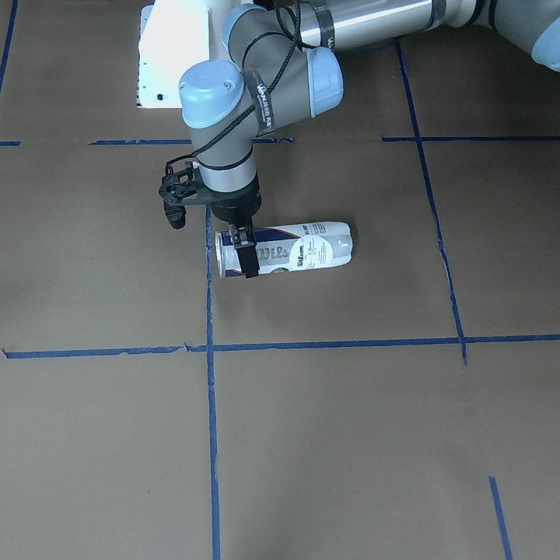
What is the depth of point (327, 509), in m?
0.746
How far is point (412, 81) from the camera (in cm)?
107.6
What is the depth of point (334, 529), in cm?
73.6
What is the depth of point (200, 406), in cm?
79.6
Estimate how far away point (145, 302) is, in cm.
85.7
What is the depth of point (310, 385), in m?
0.818
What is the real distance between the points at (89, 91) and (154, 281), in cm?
42.3
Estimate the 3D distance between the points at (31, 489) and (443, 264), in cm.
72.9
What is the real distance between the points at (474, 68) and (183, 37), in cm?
59.6
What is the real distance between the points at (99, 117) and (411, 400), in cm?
74.5
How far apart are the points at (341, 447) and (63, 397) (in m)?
0.416
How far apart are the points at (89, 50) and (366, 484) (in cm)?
94.9
